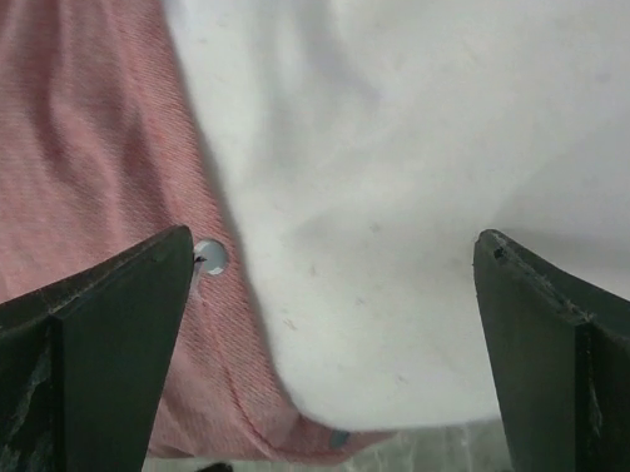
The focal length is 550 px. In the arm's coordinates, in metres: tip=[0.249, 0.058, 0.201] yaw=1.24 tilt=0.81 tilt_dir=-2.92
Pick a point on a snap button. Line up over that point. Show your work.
Snap button: pixel (209, 252)
Spot straight below the gripper: (365, 219)
Error right in the picture: about -0.050 m
Error up in the picture: about -0.015 m
Picture right, in the arm's axes = (cos(yaw), sin(yaw)) = (cos(1.24), sin(1.24)) = (0.325, 0.946)
Picture up, in the arm's axes = (-sin(yaw), cos(yaw)) = (-0.946, 0.325)
Move = error right * picture right + error up * picture up = -0.050 * (0.325, 0.946) + (-0.015) * (-0.946, 0.325) = (-0.002, -0.052) m
New position = tip + move = (0.249, 0.058) + (-0.002, -0.052) = (0.247, 0.006) m
Distance to move = sqrt((-0.002)^2 + (-0.052)^2) = 0.052 m
Lined up to begin with (within 0.02 m)? 0.052 >= 0.02, so no
